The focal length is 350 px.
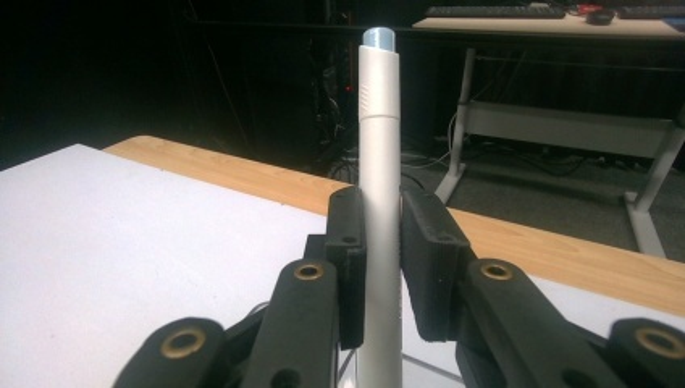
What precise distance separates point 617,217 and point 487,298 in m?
1.902

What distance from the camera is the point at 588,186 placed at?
5.771 feet

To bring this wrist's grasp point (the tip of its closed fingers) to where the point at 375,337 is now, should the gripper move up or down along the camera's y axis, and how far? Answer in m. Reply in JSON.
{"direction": "down", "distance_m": 0.028}

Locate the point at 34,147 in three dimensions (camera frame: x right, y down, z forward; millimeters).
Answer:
(-818, -122, 926)

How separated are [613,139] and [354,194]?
5.673 ft

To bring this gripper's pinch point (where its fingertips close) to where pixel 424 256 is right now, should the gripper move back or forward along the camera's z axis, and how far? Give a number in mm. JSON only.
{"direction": "back", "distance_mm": 38}

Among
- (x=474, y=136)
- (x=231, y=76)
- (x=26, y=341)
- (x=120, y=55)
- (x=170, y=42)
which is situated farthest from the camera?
(x=474, y=136)

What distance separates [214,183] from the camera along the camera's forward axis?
472 mm

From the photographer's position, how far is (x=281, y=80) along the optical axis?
146.6cm

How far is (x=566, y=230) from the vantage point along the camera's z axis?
1.469 metres

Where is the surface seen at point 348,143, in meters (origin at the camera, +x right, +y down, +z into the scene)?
(0.033, -0.298, 2.073)

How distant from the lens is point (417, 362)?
9.11 inches

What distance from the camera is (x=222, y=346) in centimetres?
5.4

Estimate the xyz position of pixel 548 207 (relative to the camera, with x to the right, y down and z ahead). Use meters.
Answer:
(0.951, 0.065, 1.613)

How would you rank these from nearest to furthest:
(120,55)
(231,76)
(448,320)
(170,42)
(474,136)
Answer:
(448,320) → (120,55) → (170,42) → (231,76) → (474,136)

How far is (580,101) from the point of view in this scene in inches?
59.46

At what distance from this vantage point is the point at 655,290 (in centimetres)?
29.1

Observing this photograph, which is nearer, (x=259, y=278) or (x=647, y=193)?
(x=259, y=278)

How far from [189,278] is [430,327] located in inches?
10.78

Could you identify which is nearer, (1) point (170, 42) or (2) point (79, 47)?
(2) point (79, 47)

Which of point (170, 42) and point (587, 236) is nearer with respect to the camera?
point (170, 42)

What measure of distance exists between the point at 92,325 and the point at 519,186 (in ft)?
6.111

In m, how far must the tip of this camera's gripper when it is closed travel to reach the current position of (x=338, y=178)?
1.696

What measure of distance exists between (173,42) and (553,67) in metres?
1.554

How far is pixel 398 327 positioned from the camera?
0.087 meters

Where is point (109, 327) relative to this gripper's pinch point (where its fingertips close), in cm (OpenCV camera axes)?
(-18.3, 9.3, 14.7)

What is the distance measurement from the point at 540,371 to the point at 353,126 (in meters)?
2.112
